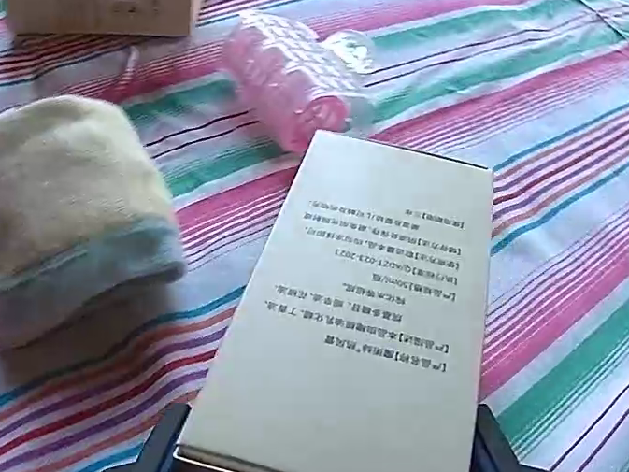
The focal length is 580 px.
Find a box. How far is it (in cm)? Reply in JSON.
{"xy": [335, 413], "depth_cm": 9.3}
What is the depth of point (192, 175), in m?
0.200
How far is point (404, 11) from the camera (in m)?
0.297
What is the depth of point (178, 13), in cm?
24.0
